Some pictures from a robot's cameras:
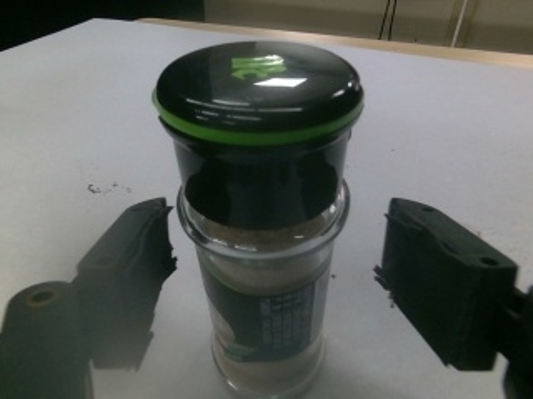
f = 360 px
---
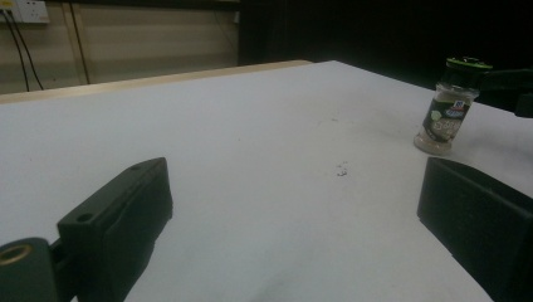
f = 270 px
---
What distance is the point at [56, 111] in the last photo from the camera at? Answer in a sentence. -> The estimated depth of the point at [56, 111] in the last photo from the camera is 31.0 centimetres.
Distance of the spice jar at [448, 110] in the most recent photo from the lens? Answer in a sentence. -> The distance between the camera and the spice jar at [448, 110] in the most recent photo comes out to 31.0 centimetres.
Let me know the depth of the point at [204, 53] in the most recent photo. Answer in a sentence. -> The distance between the camera and the point at [204, 53] in the most recent photo comes out to 170.1 centimetres.
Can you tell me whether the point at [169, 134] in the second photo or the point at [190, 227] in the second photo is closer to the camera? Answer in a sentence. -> Of the point at [169, 134] in the second photo and the point at [190, 227] in the second photo, the one in front from the camera's view is the point at [190, 227] in the second photo.
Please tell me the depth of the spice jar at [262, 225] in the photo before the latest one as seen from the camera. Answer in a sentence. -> The distance between the camera and the spice jar at [262, 225] in the photo before the latest one comes out to 6.6 centimetres.
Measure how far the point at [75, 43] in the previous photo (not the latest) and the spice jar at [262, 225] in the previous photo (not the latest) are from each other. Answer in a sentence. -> In the real scene, the point at [75, 43] in the previous photo (not the latest) and the spice jar at [262, 225] in the previous photo (not the latest) are separated by 51.9 centimetres, point to point.
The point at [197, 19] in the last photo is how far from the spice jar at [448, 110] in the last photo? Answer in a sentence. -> The estimated distance from the point at [197, 19] in the last photo to the spice jar at [448, 110] in the last photo is 156.9 centimetres.
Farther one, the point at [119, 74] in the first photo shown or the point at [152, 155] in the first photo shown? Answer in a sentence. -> From the camera's viewpoint, the farther of the point at [119, 74] in the first photo shown and the point at [152, 155] in the first photo shown is the point at [119, 74] in the first photo shown.
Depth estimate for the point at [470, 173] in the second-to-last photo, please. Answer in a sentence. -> The point at [470, 173] in the second-to-last photo is at a depth of 22.2 centimetres.
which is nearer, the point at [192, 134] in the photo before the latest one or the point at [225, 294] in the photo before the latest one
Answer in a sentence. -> Checking the point at [192, 134] in the photo before the latest one against the point at [225, 294] in the photo before the latest one, the one with less depth is the point at [192, 134] in the photo before the latest one.
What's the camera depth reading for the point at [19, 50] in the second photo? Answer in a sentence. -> Seen from the camera, the point at [19, 50] in the second photo lies at a depth of 105.7 centimetres.
